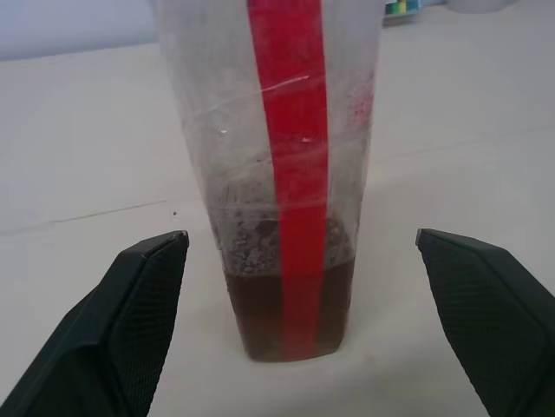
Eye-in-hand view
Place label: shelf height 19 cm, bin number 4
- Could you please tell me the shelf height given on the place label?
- 19 cm
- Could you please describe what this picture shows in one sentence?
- A clear, tapered container with a red vertical stripe and some dark brown contents at the bottom stands on a pale surface between two dark gripper fingers.
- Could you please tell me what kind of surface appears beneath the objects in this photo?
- A flat, off-white surface
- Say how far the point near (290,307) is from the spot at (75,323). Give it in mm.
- 71mm
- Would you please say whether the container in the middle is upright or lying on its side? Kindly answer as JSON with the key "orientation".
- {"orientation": "upright"}
